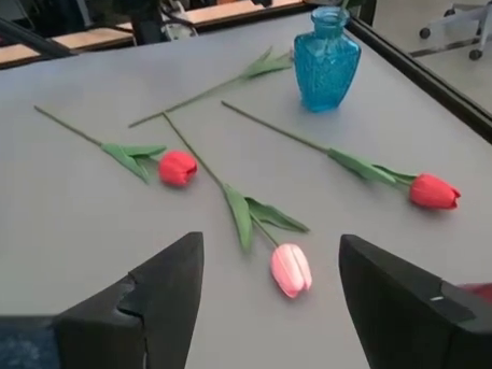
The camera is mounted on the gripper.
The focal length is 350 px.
- How far does the TCP still need to travel forward to reach the level of the leaf located at <265, 212>? In millimetres, please.
= 240
- How far does the TCP still need to travel forward to reach the level of the small pink bud located at <291, 273>? In millimetres, please.
= 160
- How far does the TCP still need to travel forward to reach the level of the blue vase? In millimetres, please.
= 356
